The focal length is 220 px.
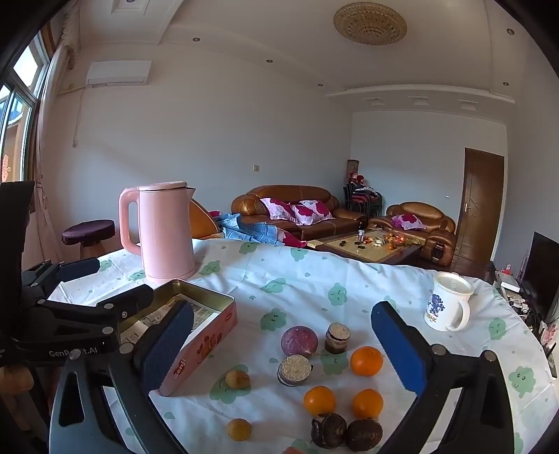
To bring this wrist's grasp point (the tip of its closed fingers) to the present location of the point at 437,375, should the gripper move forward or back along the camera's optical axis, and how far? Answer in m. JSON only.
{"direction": "back", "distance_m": 0.078}

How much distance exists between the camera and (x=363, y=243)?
1925 mm

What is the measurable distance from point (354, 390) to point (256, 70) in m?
3.630

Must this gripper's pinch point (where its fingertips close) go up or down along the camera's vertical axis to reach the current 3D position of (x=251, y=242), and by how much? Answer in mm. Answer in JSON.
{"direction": "up", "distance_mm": 31}

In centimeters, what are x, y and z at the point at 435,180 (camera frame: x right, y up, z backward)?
(291.2, 113.8, -320.7)

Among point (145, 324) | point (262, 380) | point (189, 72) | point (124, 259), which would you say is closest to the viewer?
point (262, 380)

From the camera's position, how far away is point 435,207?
3160 millimetres

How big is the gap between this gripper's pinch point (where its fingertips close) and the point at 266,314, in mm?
269

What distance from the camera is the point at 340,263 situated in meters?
0.495

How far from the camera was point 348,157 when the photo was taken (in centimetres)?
443.6

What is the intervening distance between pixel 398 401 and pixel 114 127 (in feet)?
9.295

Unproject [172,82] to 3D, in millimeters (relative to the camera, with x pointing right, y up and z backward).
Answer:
(-1339, 1925, -1823)

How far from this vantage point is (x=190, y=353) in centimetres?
22.8

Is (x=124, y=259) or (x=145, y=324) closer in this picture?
(x=145, y=324)

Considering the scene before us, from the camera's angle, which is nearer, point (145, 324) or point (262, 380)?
point (262, 380)

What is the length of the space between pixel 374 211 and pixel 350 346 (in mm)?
4116

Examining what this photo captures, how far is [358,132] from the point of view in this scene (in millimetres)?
4220

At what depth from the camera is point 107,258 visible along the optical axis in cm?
45.3

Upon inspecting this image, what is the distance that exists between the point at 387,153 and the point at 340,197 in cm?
145.5

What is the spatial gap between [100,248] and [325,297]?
6.798 feet

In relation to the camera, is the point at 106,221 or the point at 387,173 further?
the point at 387,173

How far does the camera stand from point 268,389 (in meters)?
0.220

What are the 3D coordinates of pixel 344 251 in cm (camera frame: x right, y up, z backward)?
(50.2, -8.9, -168.3)

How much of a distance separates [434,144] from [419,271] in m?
4.174

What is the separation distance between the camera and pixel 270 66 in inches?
100.17

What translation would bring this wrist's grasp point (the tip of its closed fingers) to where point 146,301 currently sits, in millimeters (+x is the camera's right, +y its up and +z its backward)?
(-104, -10, -5)

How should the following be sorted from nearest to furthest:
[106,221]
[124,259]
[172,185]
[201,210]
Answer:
[172,185]
[124,259]
[201,210]
[106,221]
